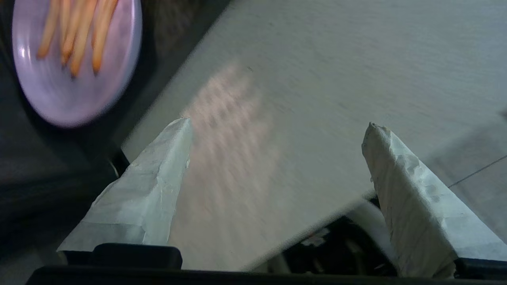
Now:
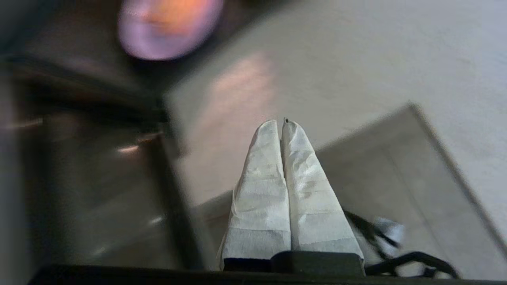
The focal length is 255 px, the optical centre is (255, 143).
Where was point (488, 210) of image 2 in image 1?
out of view
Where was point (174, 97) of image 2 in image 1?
[135, 147]
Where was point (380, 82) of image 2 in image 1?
[447, 82]
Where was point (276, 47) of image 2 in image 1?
[260, 51]
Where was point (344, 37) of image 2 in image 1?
[371, 15]
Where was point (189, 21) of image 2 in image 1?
[111, 40]
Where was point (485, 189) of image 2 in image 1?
out of view
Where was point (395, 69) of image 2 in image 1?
[473, 55]
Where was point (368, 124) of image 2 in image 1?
[437, 152]
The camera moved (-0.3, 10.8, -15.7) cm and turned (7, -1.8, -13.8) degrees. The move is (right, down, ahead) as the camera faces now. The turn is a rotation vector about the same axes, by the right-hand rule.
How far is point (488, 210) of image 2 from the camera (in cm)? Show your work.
Same point in image 1: out of view, so can't triangulate
Estimated depth ≈ 32.0 cm
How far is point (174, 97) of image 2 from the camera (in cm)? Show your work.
Same point in image 1: (135, 147)
Lens distortion: small
Corrected for the turn = (135, 147) rotated by (-7, 1.8, 13.8) degrees = (143, 150)
Parallax in y = 150 - 97 = 53 px
Pixels from centre = 150 - 143 = 7 px
Depth = (focal length · move down - pixels from centre · move ahead) / parallax = (255 · 10.8 - 7 · (-15.7)) / 53 = (2754 - (-109.9)) / 53 = 2863.9 / 53 = 54.0 cm
